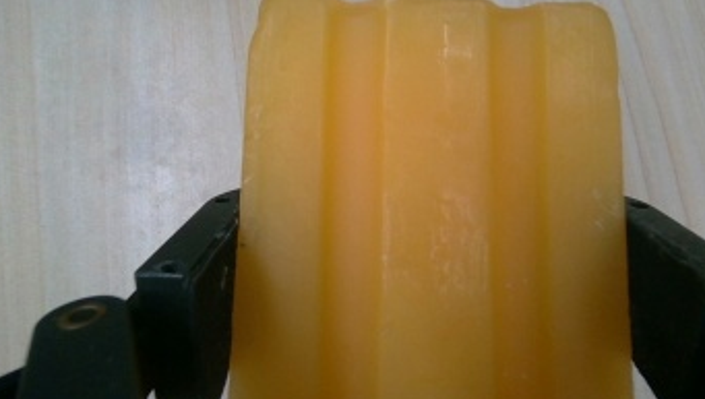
* **the point at 658,42 depth:** 19.5 centimetres.
* **real distance the point at 273,325 to the point at 658,42:** 21.6 centimetres.
* **real distance the point at 672,255 to the point at 594,369:** 2.2 centimetres.
